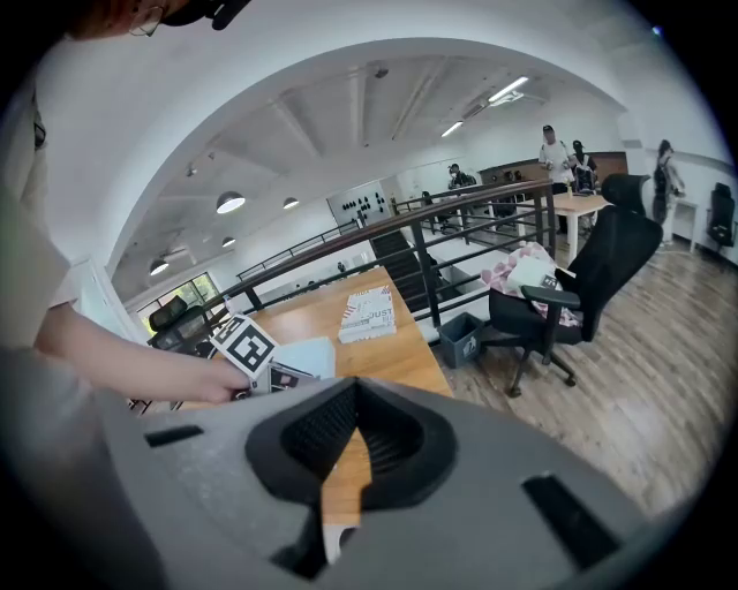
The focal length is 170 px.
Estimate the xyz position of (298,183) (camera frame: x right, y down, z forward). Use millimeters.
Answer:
(-2165, -3872, 5270)

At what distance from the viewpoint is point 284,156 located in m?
3.938

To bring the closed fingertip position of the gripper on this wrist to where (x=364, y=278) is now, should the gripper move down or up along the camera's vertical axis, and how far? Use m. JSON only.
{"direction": "up", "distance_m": 0.142}

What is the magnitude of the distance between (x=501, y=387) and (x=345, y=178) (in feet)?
22.118

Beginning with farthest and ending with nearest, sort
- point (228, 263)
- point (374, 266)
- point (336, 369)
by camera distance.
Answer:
point (228, 263) → point (374, 266) → point (336, 369)

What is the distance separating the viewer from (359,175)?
17.956 feet

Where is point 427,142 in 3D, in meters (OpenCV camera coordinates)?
(2.454, -5.605, 4.933)

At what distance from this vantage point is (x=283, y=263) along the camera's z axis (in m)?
1.126

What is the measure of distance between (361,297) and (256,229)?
7063mm

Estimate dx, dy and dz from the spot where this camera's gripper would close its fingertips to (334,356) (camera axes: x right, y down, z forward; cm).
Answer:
(-6.6, 12.5, 37.4)

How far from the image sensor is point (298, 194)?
17.954 ft

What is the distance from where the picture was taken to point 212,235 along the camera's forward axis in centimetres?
473.3

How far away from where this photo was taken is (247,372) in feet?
0.682

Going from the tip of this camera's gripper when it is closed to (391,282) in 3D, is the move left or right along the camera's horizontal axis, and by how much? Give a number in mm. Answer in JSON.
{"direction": "right", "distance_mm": 146}

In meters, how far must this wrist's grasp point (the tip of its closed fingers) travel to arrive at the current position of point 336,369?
0.365

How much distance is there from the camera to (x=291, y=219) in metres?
6.016

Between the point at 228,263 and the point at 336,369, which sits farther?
the point at 228,263

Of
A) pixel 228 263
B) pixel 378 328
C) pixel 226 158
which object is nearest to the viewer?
pixel 378 328

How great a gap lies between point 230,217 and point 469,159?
30.100 ft

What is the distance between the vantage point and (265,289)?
6.241 m

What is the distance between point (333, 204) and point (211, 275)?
5.735 metres

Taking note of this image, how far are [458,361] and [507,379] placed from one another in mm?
345

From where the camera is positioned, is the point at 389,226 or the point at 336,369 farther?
the point at 389,226

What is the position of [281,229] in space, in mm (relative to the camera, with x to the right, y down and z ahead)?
(-2997, -2487, 6106)

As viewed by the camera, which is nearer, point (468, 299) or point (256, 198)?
point (468, 299)

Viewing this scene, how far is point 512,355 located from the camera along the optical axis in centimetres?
92.6

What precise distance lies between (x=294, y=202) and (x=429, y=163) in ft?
16.859
